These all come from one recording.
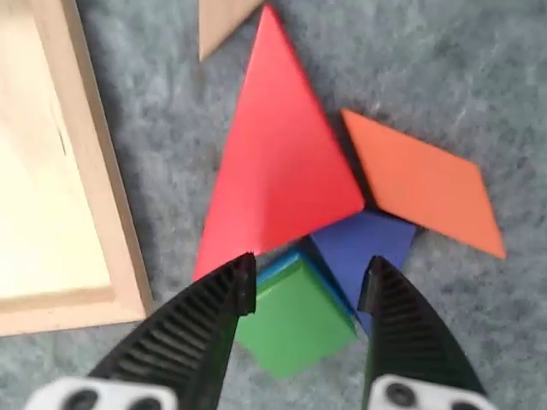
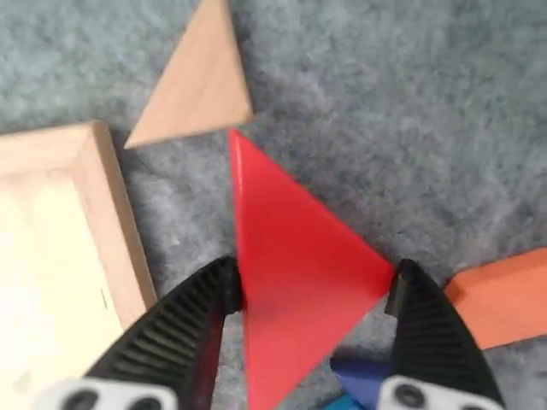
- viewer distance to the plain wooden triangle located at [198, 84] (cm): 9.4
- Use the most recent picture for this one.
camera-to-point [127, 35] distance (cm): 10.0
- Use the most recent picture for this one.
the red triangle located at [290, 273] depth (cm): 10.6
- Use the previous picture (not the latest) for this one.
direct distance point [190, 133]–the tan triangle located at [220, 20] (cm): 3.7
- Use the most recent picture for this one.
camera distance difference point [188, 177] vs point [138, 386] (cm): 3.8
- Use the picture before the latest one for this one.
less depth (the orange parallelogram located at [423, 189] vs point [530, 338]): orange parallelogram located at [423, 189]
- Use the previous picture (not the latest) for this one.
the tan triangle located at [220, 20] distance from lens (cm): 12.1
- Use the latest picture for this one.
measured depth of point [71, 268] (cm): 12.2
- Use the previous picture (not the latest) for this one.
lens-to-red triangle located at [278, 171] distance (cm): 12.8
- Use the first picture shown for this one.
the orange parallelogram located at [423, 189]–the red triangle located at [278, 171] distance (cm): 4.9
